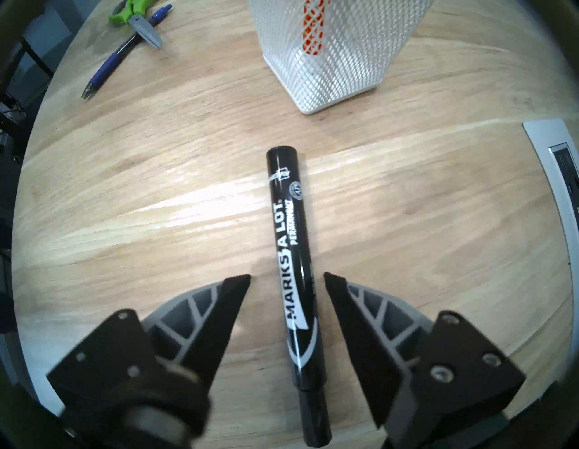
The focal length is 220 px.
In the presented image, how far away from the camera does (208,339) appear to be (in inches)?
3.02

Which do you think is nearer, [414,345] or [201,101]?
[414,345]

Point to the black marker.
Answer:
[291, 256]

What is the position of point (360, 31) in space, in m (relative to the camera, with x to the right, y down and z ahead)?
(0.035, -0.088, 0.089)

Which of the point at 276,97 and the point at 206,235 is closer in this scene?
the point at 206,235

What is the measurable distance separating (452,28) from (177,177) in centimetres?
31.4

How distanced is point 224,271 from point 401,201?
4.63 inches

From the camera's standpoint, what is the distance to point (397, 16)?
0.086 meters

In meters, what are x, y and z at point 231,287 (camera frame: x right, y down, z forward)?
(-0.026, 0.032, 0.101)

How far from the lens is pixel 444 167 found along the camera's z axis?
14.0 centimetres

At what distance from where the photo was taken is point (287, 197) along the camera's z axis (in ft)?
0.370

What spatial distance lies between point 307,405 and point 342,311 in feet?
0.165

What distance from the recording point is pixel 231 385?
114 millimetres

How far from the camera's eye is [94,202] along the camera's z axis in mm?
142

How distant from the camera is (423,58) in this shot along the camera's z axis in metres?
0.164

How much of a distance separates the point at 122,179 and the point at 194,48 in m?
0.133

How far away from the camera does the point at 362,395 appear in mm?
110

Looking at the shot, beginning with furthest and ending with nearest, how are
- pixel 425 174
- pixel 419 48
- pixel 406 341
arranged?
pixel 419 48
pixel 425 174
pixel 406 341
